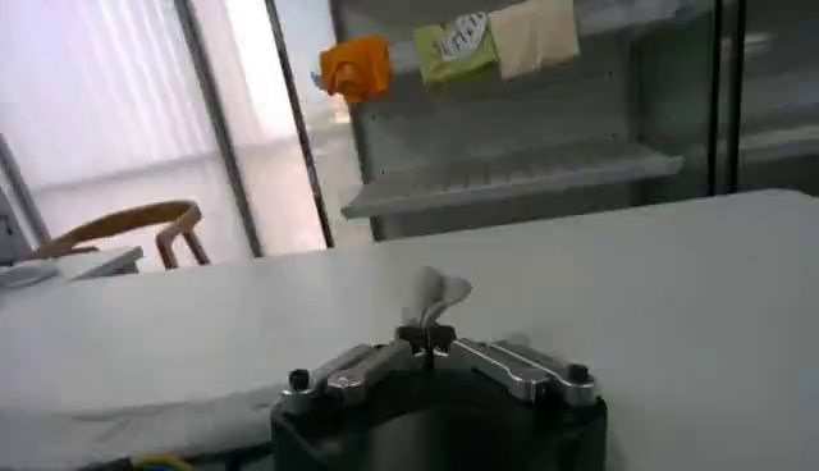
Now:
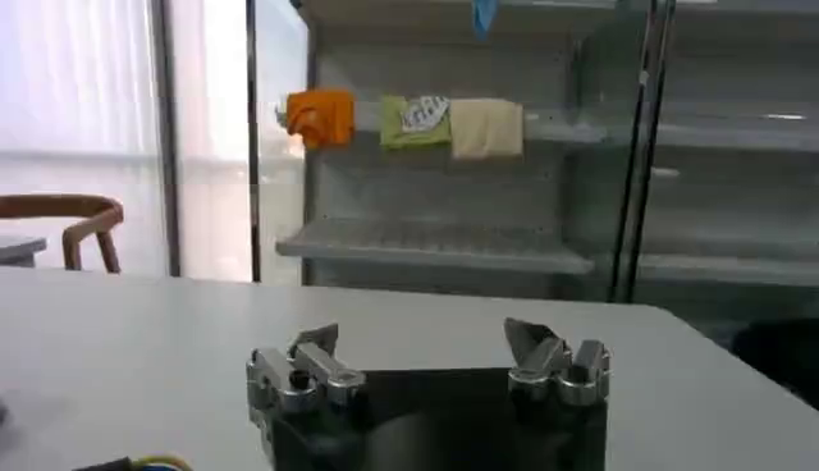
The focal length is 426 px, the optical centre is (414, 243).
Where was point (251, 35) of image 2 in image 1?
[270, 5]
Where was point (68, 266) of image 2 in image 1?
[167, 267]
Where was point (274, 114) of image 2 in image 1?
[311, 81]
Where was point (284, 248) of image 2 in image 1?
[350, 212]
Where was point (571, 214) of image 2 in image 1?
[647, 111]
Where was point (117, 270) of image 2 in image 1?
[207, 262]
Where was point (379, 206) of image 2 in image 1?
[435, 150]
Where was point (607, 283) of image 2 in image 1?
[703, 177]
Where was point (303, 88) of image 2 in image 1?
[333, 44]
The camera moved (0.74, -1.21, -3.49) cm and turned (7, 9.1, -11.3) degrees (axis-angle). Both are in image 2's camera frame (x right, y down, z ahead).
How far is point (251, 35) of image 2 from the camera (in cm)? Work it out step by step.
Same point in image 1: (270, 5)
Lens distortion: small
With the camera's turn undone = (270, 5) rotated by (-7, -9.1, 11.3) degrees = (248, 28)
Parallax in y = 28 − 35 = -7 px, too small to triangulate
Depth by eye ≈ 101.3 cm
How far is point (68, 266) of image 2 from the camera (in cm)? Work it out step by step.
Same point in image 1: (167, 267)
Lens distortion: small
With the camera's turn undone = (167, 267) rotated by (-7, -9.1, 11.3) degrees = (59, 263)
Parallax in x = 59 − 68 = -9 px, too small to triangulate
Depth by eye ≈ 136.4 cm
